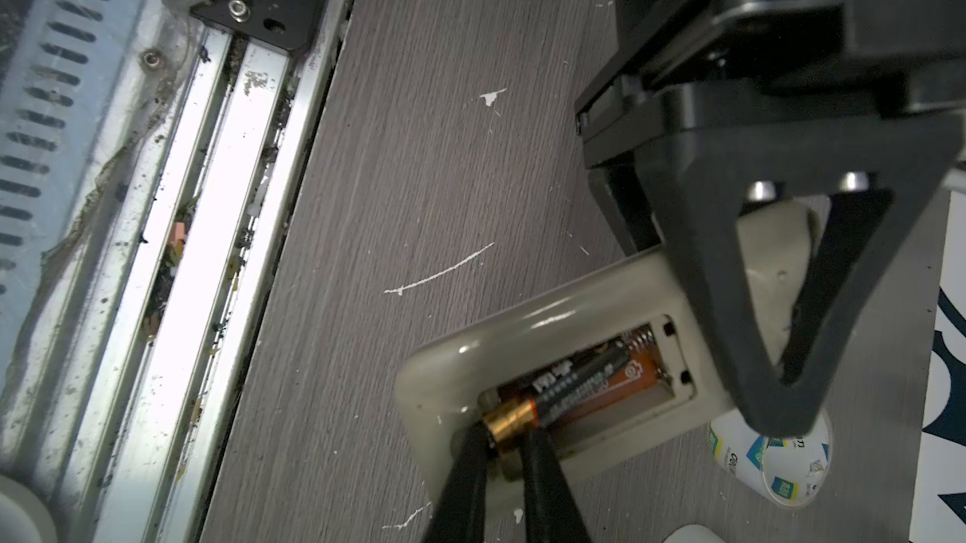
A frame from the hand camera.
Copying the photo's arrangement of the remote control at pixel [441, 372] and the aluminium rail at pixel [179, 235] onto a shelf, which side would the aluminium rail at pixel [179, 235] occupy, right or left? left
If the remote control at pixel [441, 372] tows the aluminium rail at pixel [179, 235] behind it, which way is the pair heading in the image, right or left? right
With two side-by-side cameras at this spot, which would have the smaller pixel offset between views: the aluminium rail at pixel [179, 235] or the remote control at pixel [441, 372]? the aluminium rail
